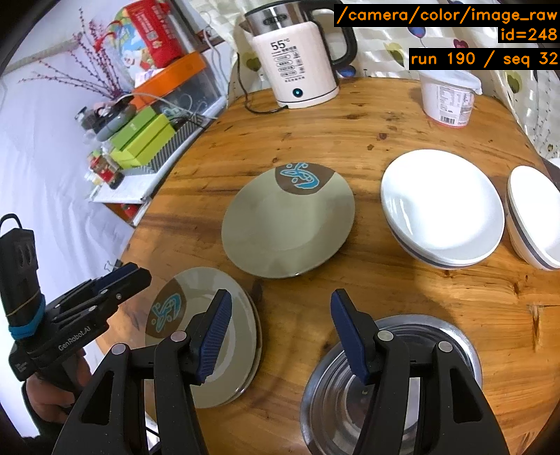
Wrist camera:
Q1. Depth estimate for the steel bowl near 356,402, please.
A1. About 0.120 m from the camera.

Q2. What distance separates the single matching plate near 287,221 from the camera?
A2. The depth is 0.234 m.

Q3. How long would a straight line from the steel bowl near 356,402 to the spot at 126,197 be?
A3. Estimated: 0.667 m.

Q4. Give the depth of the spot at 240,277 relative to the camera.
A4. It's about 0.226 m away.

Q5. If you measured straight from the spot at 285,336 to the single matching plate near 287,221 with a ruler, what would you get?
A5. Around 0.120 m.

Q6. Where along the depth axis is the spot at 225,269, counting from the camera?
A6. Roughly 0.238 m from the viewpoint.

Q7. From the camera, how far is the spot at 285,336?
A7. That's 0.178 m.

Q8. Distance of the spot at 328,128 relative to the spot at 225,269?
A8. approx 0.265 m

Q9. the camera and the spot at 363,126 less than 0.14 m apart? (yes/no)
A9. No

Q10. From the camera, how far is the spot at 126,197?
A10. Somewhere near 0.493 m.

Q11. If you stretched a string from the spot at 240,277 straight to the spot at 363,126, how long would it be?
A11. Best guess: 0.284 m.

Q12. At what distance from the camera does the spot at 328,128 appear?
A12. Close to 0.310 m.

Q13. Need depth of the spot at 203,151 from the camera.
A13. I'd estimate 0.419 m.

